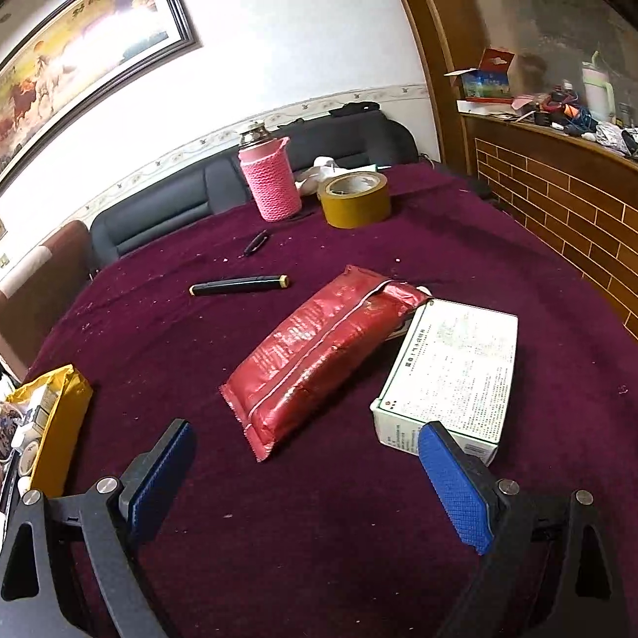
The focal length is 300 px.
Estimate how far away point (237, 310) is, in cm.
34.1
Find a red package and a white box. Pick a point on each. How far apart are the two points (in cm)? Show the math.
Red package: at (317, 346), depth ≈ 21.1 cm
White box: at (451, 375), depth ≈ 15.7 cm
Offset across the image ≈ 7.6 cm
Depth offset = 21.1 − 15.7 = 5.4 cm
Distance = √(offset across the image² + depth offset²) = √(7.6² + 5.4²) = 9.3 cm
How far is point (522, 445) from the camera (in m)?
0.147
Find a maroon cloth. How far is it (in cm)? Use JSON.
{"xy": [329, 539], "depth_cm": 14.7}
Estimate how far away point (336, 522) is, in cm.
15.4
